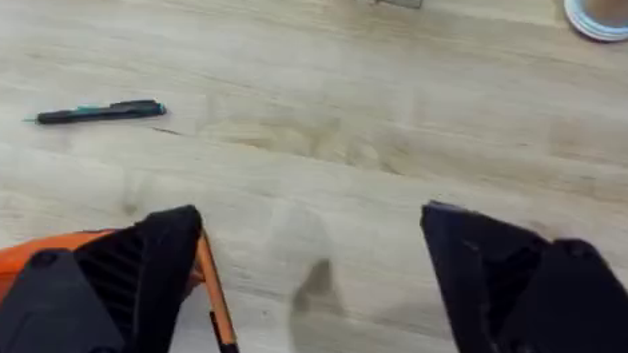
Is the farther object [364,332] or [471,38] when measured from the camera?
[471,38]

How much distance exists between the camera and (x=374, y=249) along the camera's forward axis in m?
0.441

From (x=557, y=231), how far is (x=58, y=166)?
1.569ft

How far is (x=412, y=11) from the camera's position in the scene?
0.508 meters

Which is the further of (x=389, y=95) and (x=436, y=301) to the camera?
(x=389, y=95)

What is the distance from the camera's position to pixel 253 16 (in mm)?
519

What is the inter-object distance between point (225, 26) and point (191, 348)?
324mm

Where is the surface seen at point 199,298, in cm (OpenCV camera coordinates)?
(-10.3, 11.1, 44.0)

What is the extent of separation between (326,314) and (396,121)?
0.194m

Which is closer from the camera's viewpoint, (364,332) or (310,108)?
(364,332)

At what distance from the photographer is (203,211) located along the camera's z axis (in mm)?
462

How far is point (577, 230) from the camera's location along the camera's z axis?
434 millimetres

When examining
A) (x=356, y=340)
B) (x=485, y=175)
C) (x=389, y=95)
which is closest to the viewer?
(x=356, y=340)

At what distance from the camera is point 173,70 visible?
50.8cm

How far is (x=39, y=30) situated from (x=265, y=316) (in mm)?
398

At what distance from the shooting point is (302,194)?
0.460 m

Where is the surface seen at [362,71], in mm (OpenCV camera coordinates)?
(49, -105, 492)

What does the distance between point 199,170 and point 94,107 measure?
0.130 meters

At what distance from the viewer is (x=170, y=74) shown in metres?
0.507

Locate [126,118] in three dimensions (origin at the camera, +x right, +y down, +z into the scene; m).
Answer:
(-0.190, -0.059, 0.494)

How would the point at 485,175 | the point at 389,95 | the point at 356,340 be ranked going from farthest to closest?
1. the point at 389,95
2. the point at 485,175
3. the point at 356,340

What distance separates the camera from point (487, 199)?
44.7 centimetres

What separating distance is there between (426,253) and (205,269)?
0.656ft
